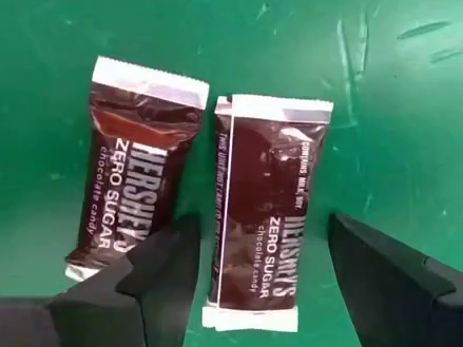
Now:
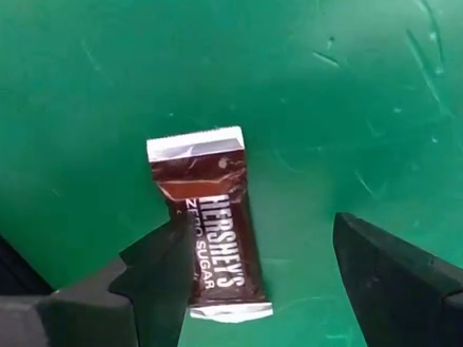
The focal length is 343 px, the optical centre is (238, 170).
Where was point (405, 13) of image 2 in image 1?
[344, 8]
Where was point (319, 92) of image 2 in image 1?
[238, 57]
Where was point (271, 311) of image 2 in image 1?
hidden
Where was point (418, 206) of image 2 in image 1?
hidden
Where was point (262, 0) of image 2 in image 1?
out of view
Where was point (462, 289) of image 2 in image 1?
on the gripper
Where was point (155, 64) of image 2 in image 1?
out of view
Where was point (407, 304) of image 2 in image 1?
on the gripper
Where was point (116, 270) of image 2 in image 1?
on the gripper
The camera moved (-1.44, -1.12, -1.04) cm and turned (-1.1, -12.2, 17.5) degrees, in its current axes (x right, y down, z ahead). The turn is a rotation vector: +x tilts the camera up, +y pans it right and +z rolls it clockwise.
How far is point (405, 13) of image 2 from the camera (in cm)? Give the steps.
Same point in image 1: (344, 8)
Lens distortion: small
With the camera's turn undone = (344, 8) rotated by (1.1, 12.2, -17.5) degrees = (369, -51)
Disparity in y = -51 - 13 = -64 px
Pixels from centre = -51 - 170 = -221 px
Depth = (focal length * move down - pixels from centre * move ahead) / disparity = (343 * (-1.12) - (-221) * (-1.04)) / (-64) = (-384.16 - 229.84) / (-64) = -614 / (-64) = 9.6 cm
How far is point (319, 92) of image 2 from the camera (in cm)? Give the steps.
Same point in image 1: (238, 57)
Lens distortion: small
With the camera's turn undone = (238, 57) rotated by (1.1, 12.2, -17.5) degrees = (275, 42)
Disparity in y = 42 - 92 = -50 px
Pixels from centre = 42 - 170 = -128 px
Depth = (focal length * move down - pixels from centre * move ahead) / disparity = (343 * (-1.12) - (-128) * (-1.04)) / (-50) = (-384.16 - 133.12) / (-50) = -517.28 / (-50) = 10.3 cm
